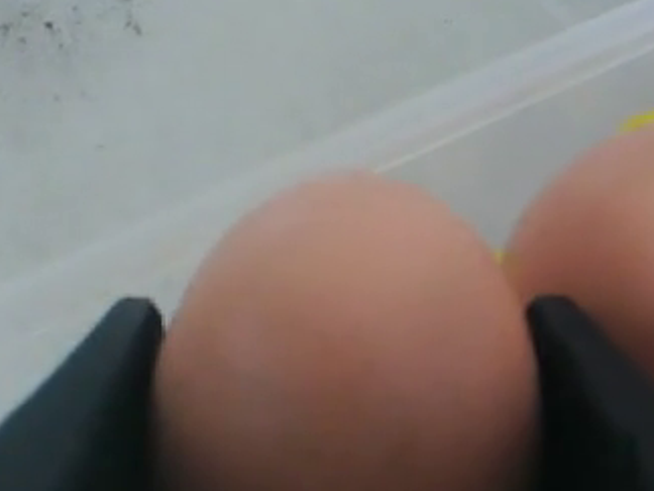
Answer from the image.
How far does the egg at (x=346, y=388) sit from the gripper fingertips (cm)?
3.1cm

